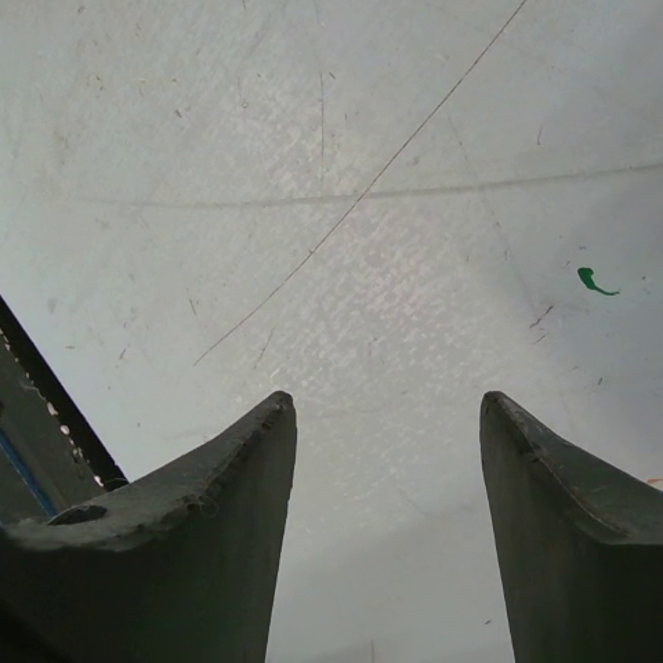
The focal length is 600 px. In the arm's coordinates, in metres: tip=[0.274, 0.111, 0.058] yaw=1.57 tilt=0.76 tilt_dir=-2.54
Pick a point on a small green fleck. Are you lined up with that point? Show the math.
Small green fleck: at (583, 270)
Going straight down, the gripper lands at: (465, 345)
Error right in the picture ~ 0.036 m
Error up in the picture ~ 0.028 m
Picture right, in the arm's axes = (cos(yaw), sin(yaw)) = (cos(1.57), sin(1.57)) = (0.001, 1.000)
Picture up, in the arm's axes = (-sin(yaw), cos(yaw)) = (-1.000, 0.001)
Move = error right * picture right + error up * picture up = 0.036 * (0.001, 1.000) + 0.028 * (-1.000, 0.001) = (-0.028, 0.036) m
Target = tip + move = (0.274, 0.111) + (-0.028, 0.036) = (0.246, 0.147) m
Distance to move = sqrt((-0.028)**2 + 0.036**2) = 0.046 m
Lined up (within 0.02 m)? 0.046 >= 0.02, so no
